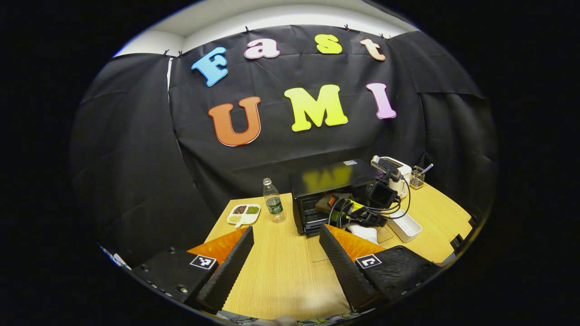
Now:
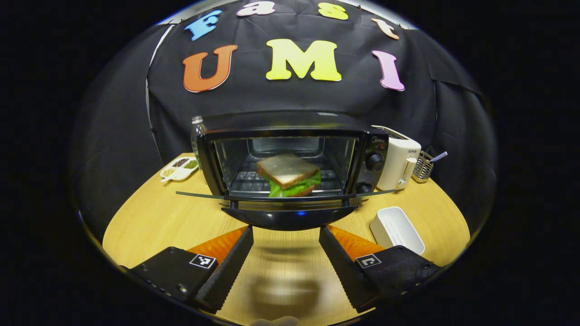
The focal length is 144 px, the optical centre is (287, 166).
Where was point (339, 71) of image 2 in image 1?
[345, 113]
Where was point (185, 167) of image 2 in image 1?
[247, 213]
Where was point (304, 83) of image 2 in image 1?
[321, 130]
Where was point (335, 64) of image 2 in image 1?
[341, 107]
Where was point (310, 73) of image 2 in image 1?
[324, 121]
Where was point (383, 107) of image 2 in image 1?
[382, 134]
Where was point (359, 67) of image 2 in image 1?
[359, 105]
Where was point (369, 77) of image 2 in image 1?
[367, 112]
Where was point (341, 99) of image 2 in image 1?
[351, 138]
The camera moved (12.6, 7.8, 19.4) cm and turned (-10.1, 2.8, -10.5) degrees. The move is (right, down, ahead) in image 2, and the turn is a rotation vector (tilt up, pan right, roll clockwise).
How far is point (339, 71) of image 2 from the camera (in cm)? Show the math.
Match in image 1: (345, 113)
Lens distortion: too large to triangulate
Estimated depth ≈ 46.0 cm
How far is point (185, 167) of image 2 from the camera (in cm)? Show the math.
Match in image 1: (247, 213)
Lens distortion: too large to triangulate
Estimated depth ≈ 39.8 cm
